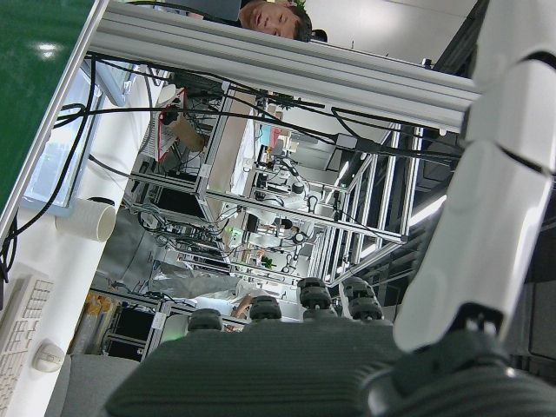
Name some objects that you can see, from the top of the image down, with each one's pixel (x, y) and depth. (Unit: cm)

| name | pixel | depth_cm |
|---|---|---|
| white mug | [91, 219] | 84.8 |
| white keyboard | [22, 315] | 75.9 |
| white computer mouse | [49, 358] | 90.0 |
| gray office chair | [84, 382] | 132.3 |

